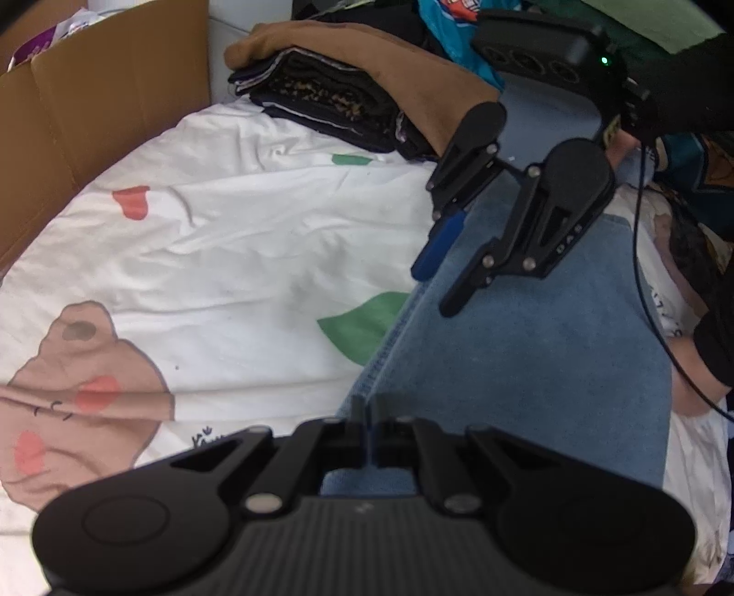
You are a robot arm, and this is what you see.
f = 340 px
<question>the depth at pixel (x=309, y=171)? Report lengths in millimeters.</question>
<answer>approx. 318 mm</answer>
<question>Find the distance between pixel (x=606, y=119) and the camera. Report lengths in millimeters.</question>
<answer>approx. 133 mm</answer>
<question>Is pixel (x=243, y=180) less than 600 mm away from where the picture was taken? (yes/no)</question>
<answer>yes</answer>
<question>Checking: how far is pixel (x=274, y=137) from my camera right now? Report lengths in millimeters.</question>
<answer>approx. 369 mm</answer>
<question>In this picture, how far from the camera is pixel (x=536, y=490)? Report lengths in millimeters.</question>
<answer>approx. 63 mm</answer>
